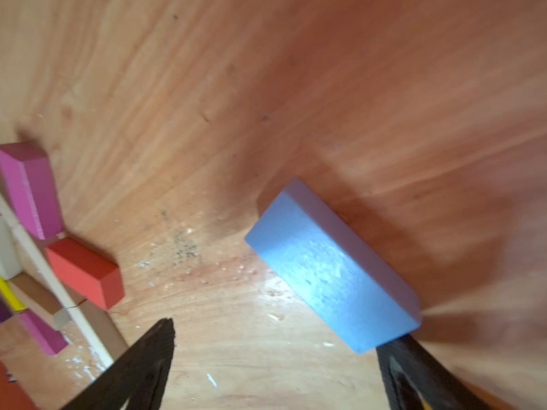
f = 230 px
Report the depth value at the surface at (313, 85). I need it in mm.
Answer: approx. 75 mm
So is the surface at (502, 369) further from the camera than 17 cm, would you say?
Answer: no
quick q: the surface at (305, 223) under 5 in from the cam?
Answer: yes
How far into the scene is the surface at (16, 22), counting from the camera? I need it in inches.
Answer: approx. 4.9 in
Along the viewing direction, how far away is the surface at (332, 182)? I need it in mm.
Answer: approx. 84 mm
